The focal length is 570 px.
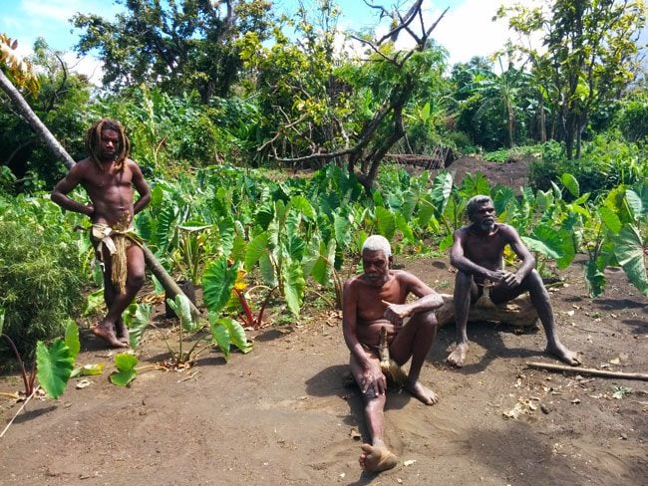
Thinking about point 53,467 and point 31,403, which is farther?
point 31,403

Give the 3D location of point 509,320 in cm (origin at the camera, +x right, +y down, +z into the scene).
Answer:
(146, 61, 446)

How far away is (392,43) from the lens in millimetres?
9109

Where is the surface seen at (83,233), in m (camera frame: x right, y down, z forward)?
(-2.53, -0.10, 5.97)

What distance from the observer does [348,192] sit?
7539mm

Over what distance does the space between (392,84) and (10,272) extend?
596 cm

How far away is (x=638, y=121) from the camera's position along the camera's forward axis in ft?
59.8

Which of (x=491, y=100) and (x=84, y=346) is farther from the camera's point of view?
(x=491, y=100)

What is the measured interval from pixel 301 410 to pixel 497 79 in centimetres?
2175

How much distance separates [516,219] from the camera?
628 cm

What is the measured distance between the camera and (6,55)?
5055 mm

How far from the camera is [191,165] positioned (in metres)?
15.2

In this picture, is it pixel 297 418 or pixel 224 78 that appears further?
pixel 224 78

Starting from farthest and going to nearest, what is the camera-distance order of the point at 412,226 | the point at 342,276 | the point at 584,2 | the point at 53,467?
1. the point at 584,2
2. the point at 412,226
3. the point at 342,276
4. the point at 53,467

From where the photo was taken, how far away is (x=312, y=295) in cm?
550

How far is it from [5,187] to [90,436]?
1000 centimetres

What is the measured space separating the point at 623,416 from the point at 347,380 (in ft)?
5.31

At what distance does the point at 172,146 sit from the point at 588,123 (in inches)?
527

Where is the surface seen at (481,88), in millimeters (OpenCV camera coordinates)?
(6142, -6064, 22188)

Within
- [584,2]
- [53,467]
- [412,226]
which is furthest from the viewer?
[584,2]

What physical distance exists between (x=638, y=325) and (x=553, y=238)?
960 millimetres

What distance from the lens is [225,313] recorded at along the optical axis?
4988mm

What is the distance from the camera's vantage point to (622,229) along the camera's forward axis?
4.50m
